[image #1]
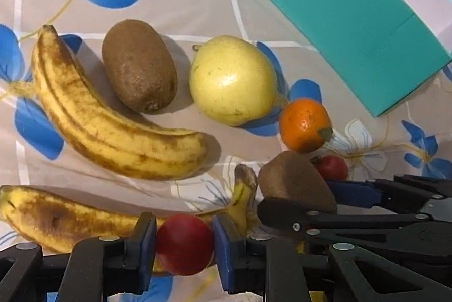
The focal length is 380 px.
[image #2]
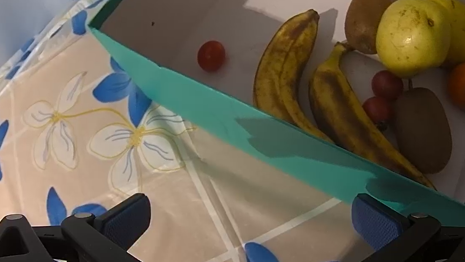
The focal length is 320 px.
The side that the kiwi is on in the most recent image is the right.
